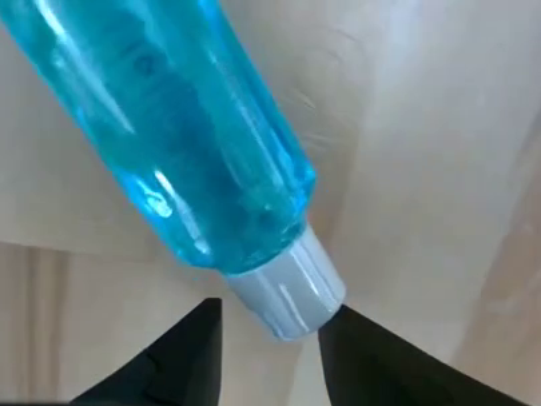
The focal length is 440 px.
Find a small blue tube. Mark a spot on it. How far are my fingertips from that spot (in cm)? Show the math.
Where the fingertips would meet: at (271, 316), depth ≈ 10.9 cm
Small blue tube: at (163, 147), depth ≈ 7.8 cm
Ahead = object depth − fingertip depth = 7.8 − 10.9 = -3.1 cm
Right of the fingertips ≈ -2.2 cm
Down from the fingertips ≈ -3.5 cm
Distance = √(ahead² + right² + down²) = √((-3.1)² + (-2.2)² + (-3.5)²) = 5.2 cm
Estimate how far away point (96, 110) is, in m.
0.078
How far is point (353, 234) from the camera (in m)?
0.109
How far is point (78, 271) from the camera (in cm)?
11.2
